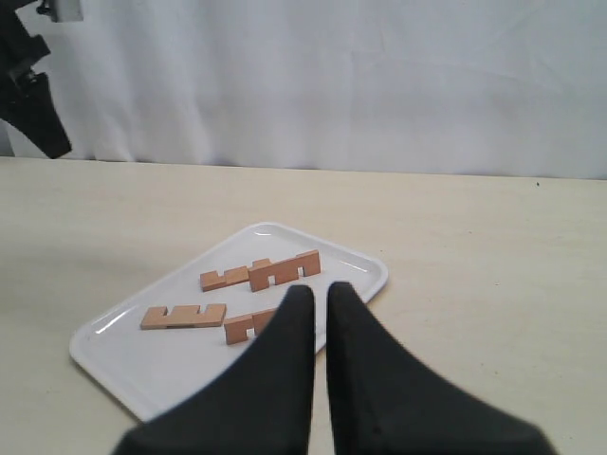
<question>Give the depth of the tray seen at (172, 364) relative to the camera. Reply in plain English.</question>
<answer>Along the camera's viewing axis, the tray seen at (172, 364) is 15.1in out.</answer>
<question>Judge whether the surface at (303, 253) lies more than 30in away from the camera. (yes/no)</question>
<answer>no</answer>
<question>How much greater is the camera distance to the surface at (201, 61) than to the surface at (44, 370)? Reply in plain English.</question>
<answer>The offset in depth of the surface at (201, 61) relative to the surface at (44, 370) is 12.3in.</answer>
